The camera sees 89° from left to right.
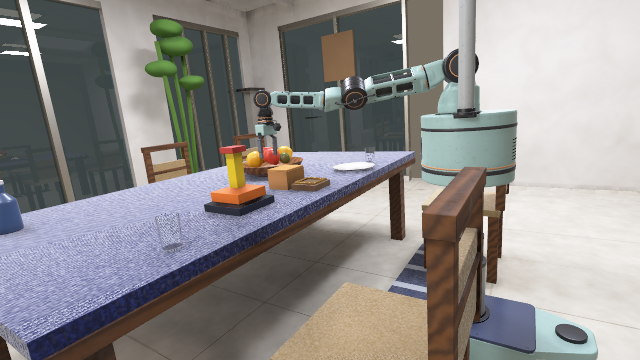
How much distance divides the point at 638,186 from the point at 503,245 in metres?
2.348

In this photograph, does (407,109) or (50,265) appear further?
(407,109)

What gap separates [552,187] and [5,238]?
16.188 ft

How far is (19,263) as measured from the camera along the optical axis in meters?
1.043

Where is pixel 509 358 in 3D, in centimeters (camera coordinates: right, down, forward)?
(70.6, 66.5, 122.5)

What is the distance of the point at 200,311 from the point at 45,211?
0.999m

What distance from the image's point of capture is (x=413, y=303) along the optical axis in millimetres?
1120

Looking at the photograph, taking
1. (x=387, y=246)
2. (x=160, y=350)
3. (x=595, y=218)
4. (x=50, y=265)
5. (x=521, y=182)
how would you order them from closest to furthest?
(x=50, y=265) → (x=160, y=350) → (x=387, y=246) → (x=595, y=218) → (x=521, y=182)

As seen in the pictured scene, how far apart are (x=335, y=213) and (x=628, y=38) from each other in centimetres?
355.6

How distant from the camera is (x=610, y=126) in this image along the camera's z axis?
3.632 m

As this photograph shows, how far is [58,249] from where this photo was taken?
114.0 centimetres

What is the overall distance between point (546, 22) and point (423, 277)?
11.304 ft

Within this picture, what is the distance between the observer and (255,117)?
237.38 inches

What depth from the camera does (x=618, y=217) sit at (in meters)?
2.949

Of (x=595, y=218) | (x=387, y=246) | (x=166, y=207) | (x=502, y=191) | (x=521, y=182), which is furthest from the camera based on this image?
(x=521, y=182)

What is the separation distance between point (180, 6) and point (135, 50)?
1063 millimetres

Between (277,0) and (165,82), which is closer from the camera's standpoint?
(165,82)

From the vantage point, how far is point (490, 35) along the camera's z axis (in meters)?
4.038

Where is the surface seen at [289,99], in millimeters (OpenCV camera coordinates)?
(-124, -328, 1341)

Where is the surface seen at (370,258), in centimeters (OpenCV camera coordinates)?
(39.1, 60.8, 254.8)

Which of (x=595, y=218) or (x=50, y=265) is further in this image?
(x=595, y=218)

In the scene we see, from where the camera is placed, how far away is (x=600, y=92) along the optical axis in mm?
3615

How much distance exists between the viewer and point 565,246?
248.1cm
